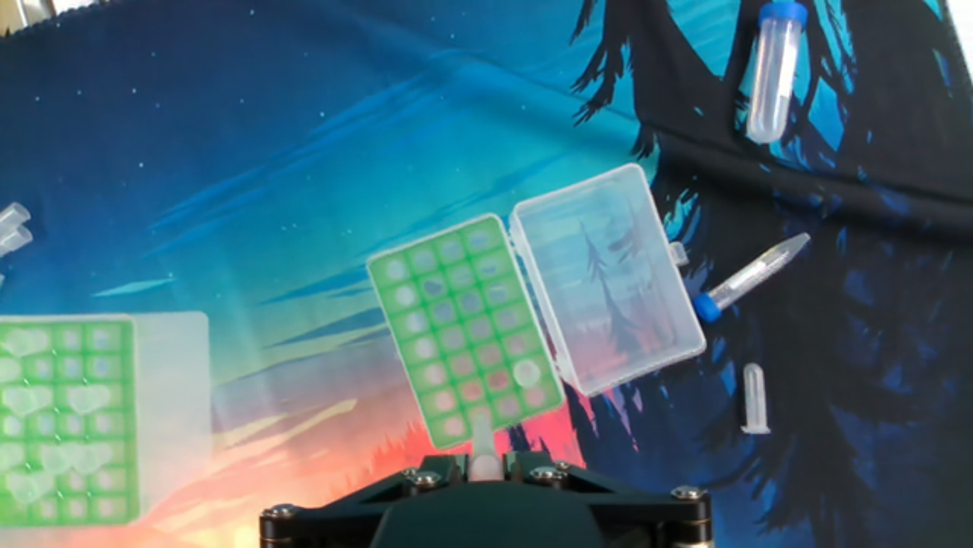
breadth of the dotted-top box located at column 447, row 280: 8.4 cm
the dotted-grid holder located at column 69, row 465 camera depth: 40.9 cm
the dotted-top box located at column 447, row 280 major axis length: 12.2 cm
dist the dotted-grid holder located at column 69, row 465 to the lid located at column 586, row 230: 38.5 cm
